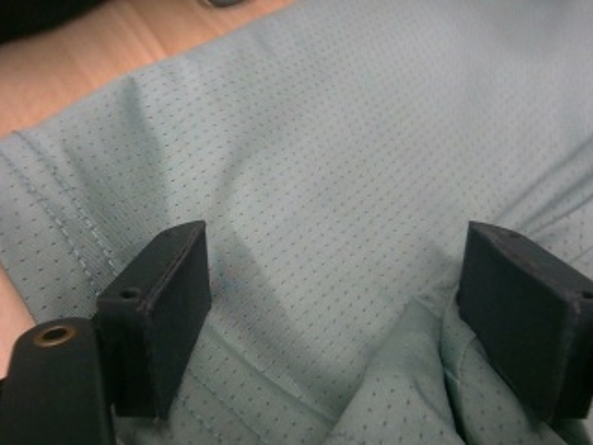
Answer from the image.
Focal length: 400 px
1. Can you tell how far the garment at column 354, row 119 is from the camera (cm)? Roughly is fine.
15
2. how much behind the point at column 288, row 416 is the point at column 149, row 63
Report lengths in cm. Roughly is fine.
5
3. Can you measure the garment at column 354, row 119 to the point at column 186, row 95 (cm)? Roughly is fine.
6
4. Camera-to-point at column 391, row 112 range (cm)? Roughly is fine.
15
